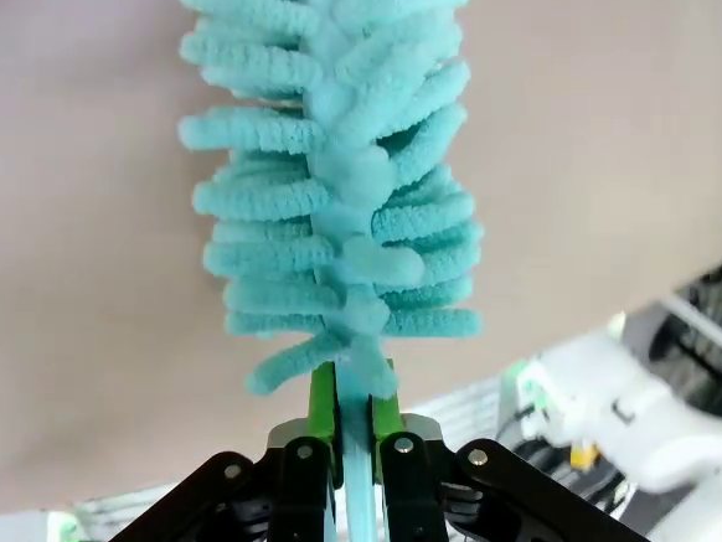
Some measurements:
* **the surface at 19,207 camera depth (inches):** 7.3
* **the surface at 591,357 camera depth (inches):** 20.2
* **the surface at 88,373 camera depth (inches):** 9.4
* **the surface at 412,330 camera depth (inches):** 4.8
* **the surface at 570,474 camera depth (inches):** 28.7
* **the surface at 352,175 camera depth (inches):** 4.0
